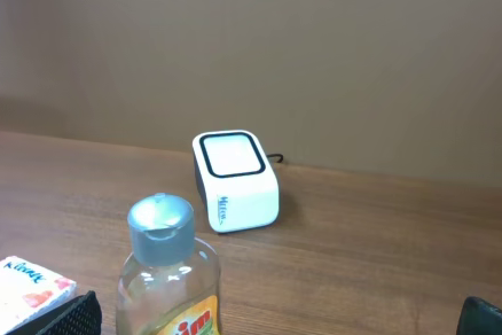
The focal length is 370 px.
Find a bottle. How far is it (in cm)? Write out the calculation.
Pixel: (166, 312)
Endpoints: (119, 292), (218, 288)
Size in pixels = √((218 - 119)² + (292 - 288)²) = 99 px
Physical size ≈ 5.2 cm
Depth = focal length · physical size / size in pixels = 370 · 5.2 / 99 = 19.4 cm
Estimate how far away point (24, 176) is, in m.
0.558
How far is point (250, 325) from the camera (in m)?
0.327
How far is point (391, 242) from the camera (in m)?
0.450
